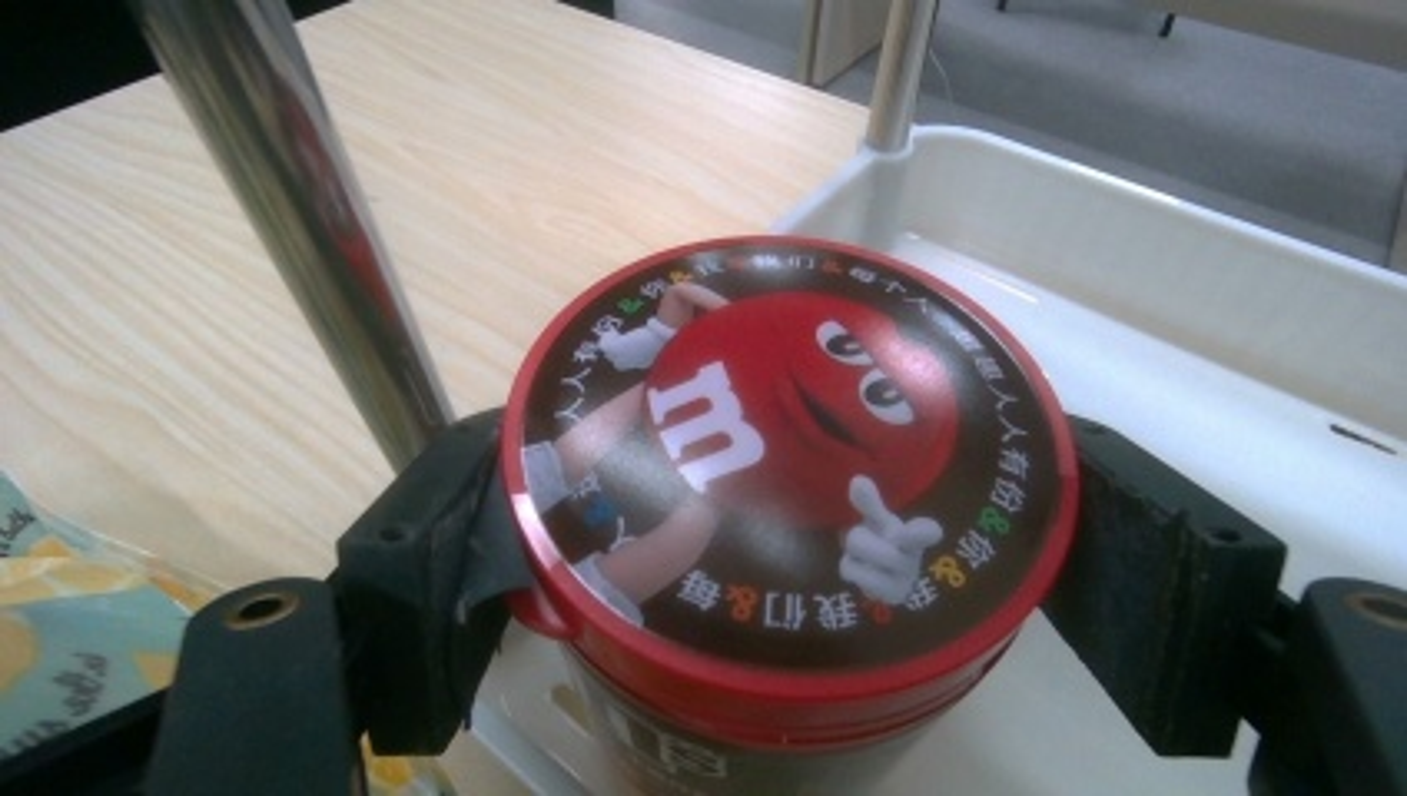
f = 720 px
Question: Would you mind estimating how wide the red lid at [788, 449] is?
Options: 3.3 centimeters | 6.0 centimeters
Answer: 6.0 centimeters

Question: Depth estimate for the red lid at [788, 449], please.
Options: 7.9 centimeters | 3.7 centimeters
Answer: 7.9 centimeters

